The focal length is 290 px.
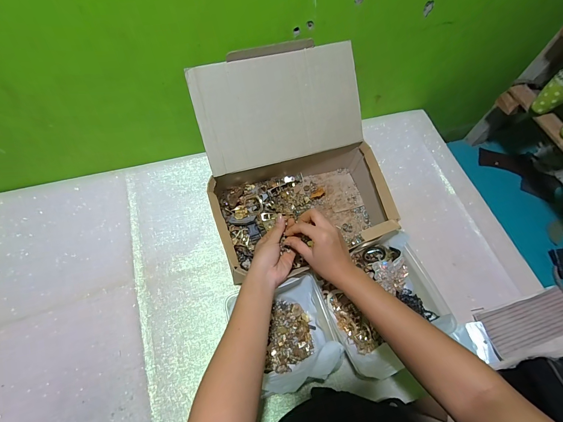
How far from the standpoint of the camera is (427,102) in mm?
804

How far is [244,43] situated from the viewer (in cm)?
49.5

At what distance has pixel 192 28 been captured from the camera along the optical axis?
452 mm

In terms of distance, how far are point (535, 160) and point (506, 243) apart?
0.488 metres

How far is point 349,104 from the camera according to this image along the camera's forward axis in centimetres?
56.8

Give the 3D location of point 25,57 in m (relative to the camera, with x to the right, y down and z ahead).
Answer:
(-0.380, -0.228, 0.426)

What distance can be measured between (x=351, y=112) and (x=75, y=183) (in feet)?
2.045

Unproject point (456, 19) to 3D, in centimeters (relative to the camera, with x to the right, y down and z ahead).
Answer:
(35.3, -38.7, 57.9)

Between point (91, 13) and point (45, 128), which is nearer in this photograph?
point (91, 13)

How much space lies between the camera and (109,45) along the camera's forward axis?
0.436m

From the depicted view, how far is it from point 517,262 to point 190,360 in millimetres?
677

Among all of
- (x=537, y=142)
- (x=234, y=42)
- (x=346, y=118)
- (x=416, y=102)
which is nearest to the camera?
(x=234, y=42)

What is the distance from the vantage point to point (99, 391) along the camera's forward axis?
47.3 cm

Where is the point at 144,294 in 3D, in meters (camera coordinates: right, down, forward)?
(-0.259, 0.158, 0.544)

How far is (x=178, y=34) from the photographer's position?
44.9 cm

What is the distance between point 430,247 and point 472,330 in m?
0.170

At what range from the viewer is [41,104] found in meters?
0.499

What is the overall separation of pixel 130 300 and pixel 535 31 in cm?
105.7

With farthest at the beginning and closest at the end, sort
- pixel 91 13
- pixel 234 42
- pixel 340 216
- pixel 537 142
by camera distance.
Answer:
1. pixel 537 142
2. pixel 340 216
3. pixel 234 42
4. pixel 91 13

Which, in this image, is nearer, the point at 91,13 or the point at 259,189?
the point at 91,13

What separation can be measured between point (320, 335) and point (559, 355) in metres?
0.446

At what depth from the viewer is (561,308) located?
0.543 m

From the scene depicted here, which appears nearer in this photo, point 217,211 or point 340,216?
point 217,211
